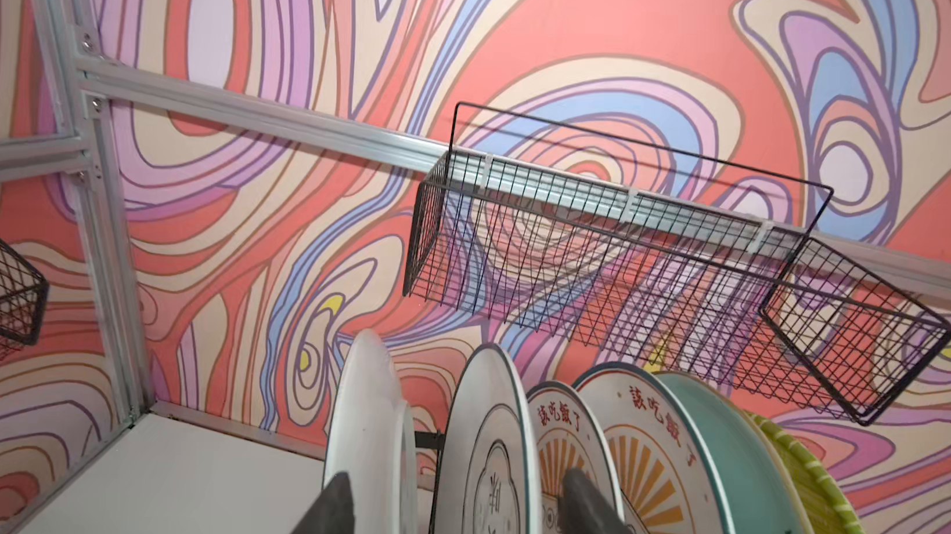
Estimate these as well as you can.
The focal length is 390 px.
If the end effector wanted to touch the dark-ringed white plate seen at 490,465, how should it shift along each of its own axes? right by 3.0 centimetres / down by 14.6 centimetres / forward by 12.1 centimetres
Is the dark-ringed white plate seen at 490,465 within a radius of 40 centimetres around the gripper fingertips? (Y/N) Y
